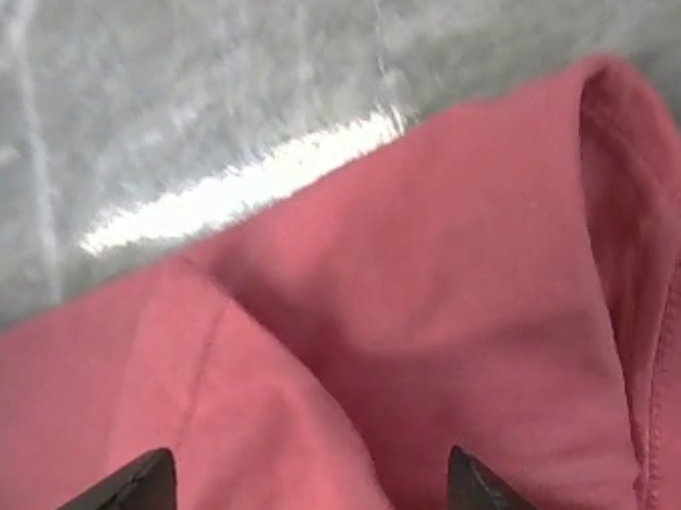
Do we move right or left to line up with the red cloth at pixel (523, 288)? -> Right
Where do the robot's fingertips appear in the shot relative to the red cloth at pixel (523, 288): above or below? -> Below
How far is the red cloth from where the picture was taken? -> 15.8 centimetres
